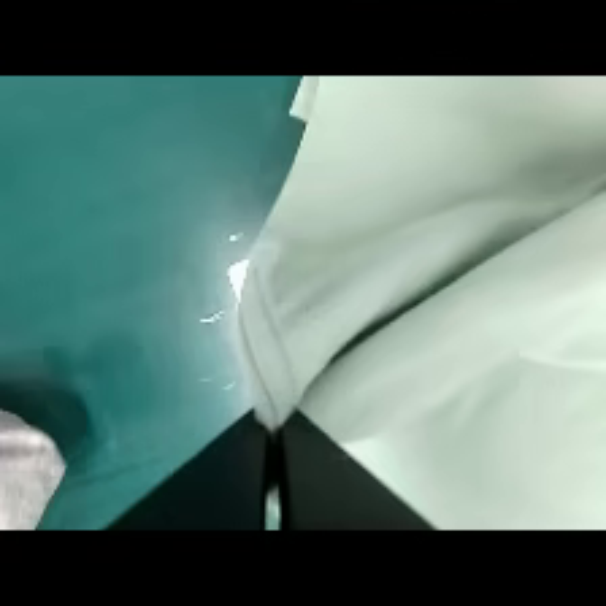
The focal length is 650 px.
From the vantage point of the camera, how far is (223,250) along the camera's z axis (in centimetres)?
31.3

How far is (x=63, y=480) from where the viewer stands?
33.8 cm

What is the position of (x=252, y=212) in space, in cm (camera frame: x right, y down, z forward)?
(-1.4, -4.8, 30.9)

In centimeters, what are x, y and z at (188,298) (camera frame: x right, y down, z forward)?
(-4.6, -0.7, 31.8)

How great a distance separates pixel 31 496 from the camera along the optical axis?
289mm

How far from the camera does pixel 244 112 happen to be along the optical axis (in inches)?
12.09

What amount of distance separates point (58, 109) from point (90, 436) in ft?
0.541

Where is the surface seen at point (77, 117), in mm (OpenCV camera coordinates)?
(-101, -96, 318)

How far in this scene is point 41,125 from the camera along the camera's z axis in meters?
0.321

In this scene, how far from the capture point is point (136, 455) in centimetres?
33.0

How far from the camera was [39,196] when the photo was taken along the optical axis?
12.77 inches

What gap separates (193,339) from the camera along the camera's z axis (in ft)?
1.046

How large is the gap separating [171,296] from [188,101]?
94 mm

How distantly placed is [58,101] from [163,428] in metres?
0.170

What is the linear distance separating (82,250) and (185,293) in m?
0.057

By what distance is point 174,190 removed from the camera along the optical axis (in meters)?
0.315

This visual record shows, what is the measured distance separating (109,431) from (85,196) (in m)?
0.119

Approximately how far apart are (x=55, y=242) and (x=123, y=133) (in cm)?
6.4
